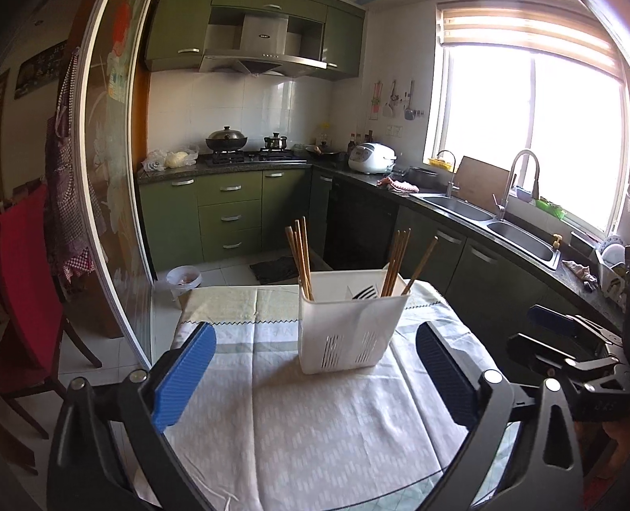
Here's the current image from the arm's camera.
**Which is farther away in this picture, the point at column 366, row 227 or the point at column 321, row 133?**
point at column 321, row 133

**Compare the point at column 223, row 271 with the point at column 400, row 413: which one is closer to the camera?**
point at column 400, row 413

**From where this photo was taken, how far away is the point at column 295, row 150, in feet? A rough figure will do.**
7

